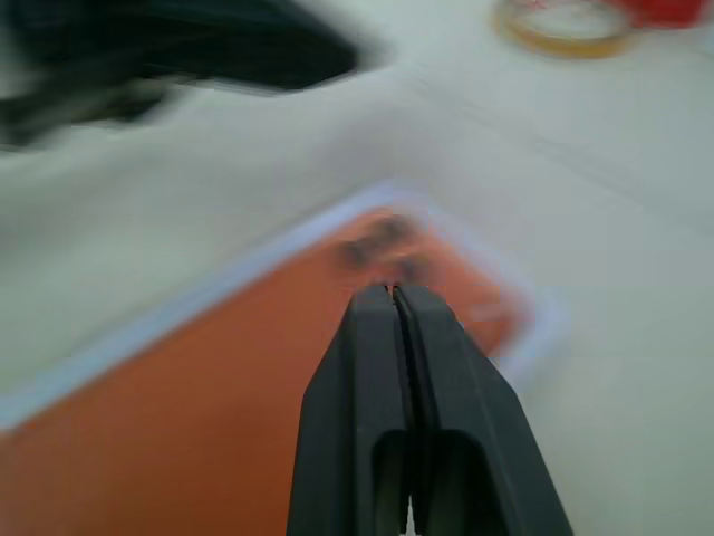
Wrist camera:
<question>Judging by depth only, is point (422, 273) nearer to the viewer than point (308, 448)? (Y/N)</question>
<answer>N</answer>
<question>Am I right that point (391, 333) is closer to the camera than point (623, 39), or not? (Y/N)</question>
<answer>Y</answer>
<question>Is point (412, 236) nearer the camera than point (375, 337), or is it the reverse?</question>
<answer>point (375, 337)</answer>
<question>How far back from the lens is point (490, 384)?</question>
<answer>about 6 cm</answer>
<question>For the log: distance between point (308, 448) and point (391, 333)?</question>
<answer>about 2 cm</answer>
